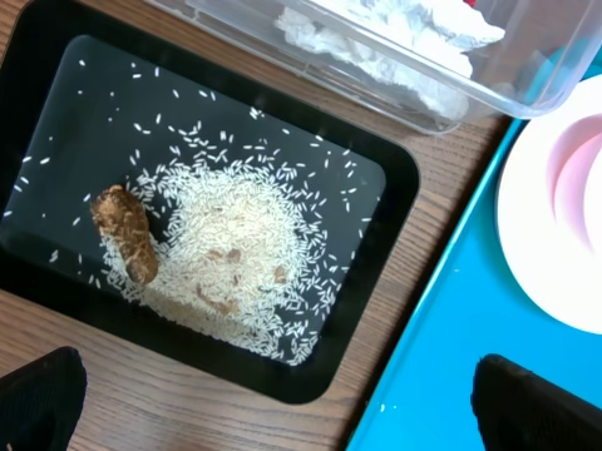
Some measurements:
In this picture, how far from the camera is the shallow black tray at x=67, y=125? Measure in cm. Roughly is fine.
About 29 centimetres.
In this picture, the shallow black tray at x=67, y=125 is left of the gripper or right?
The answer is left.
